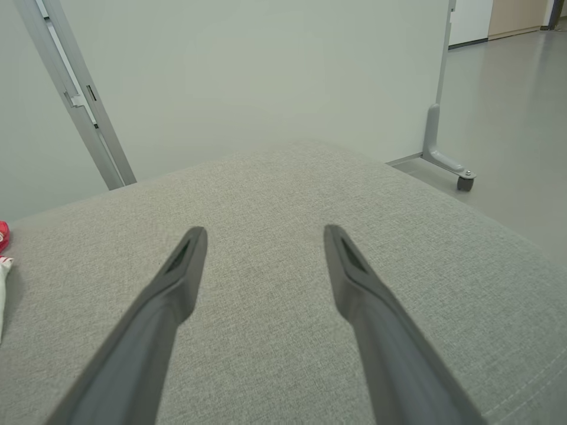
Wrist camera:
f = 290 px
Of the spot at 433,246 and the spot at 204,65, the camera is farther from the spot at 204,65.
Of the spot at 182,262 and the spot at 503,321, the camera is closer to the spot at 182,262.
The camera sees the spot at 316,405 at a depth of 0.18 m.
Measured from the camera, the spot at 415,251 is 0.27 m away.
